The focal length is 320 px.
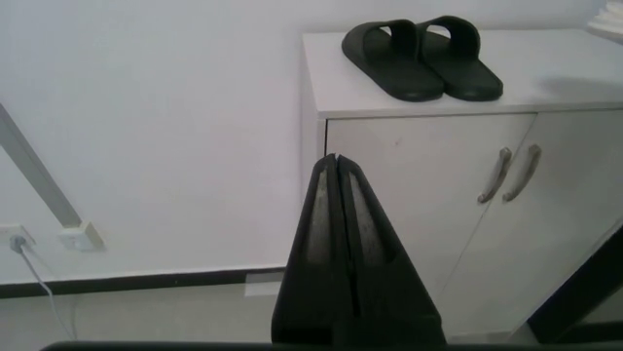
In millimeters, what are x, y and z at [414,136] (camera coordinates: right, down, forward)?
(112, -46, 331)

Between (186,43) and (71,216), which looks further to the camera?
(71,216)

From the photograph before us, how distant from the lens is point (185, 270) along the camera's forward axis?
85.3 centimetres

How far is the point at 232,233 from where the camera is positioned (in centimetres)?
77.6

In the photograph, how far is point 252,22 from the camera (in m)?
0.49

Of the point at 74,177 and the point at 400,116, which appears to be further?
the point at 74,177

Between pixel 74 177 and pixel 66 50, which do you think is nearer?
pixel 66 50

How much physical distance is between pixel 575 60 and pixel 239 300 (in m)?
0.86

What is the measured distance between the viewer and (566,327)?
2.387 feet

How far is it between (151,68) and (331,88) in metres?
0.34

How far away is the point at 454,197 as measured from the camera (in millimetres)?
402

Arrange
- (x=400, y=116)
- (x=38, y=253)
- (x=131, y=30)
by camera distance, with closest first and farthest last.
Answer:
(x=400, y=116) < (x=131, y=30) < (x=38, y=253)

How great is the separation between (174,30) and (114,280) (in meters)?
0.68

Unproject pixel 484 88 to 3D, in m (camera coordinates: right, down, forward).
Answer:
(0.183, -0.095, 0.323)

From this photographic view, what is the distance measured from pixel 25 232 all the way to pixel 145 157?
1.220 ft

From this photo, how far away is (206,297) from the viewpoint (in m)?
0.87

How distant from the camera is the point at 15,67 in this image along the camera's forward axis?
49.3 cm

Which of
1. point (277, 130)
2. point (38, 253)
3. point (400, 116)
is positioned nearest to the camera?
point (400, 116)

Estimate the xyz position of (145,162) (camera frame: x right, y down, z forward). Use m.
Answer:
(-0.317, -0.036, 0.623)

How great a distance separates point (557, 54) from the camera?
0.44 m

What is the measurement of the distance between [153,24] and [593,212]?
710mm

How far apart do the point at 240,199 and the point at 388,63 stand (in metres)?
0.46

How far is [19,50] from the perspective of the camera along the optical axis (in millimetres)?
479
